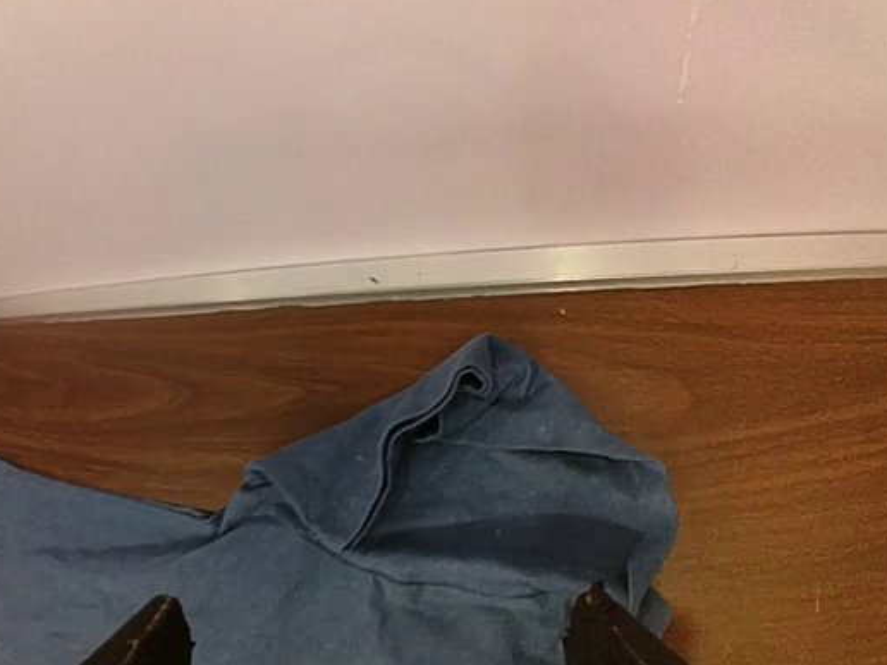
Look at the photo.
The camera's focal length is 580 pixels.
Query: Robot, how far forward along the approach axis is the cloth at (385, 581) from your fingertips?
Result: 11.1 cm
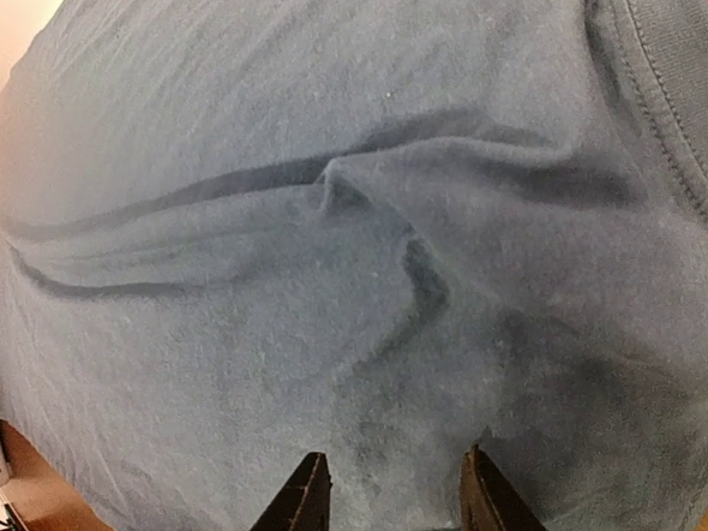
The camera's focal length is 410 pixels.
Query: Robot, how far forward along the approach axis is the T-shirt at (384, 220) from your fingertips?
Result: 4.5 cm
